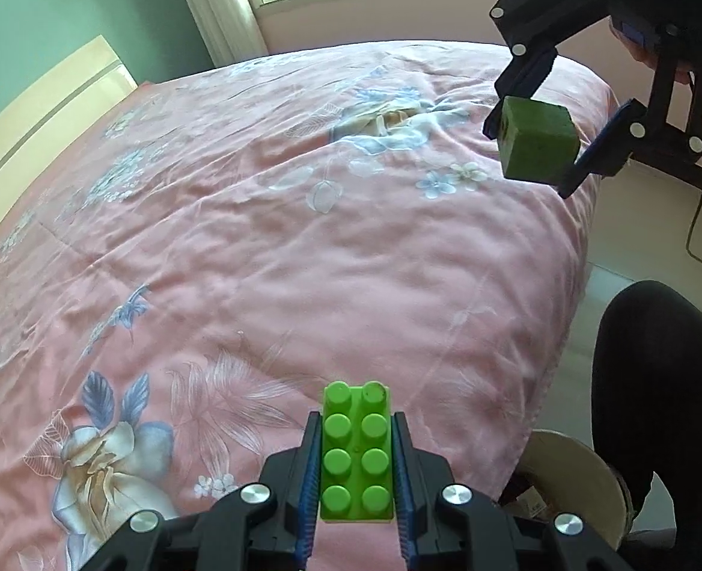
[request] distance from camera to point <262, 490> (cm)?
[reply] 7.5
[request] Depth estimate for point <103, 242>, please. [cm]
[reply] 57.0
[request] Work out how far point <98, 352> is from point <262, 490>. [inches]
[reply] 16.2
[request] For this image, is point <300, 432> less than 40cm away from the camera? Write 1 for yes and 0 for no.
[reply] 1
